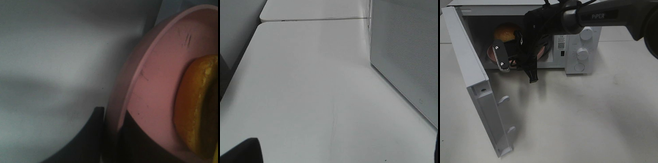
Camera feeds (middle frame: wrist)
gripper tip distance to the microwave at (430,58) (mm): 282
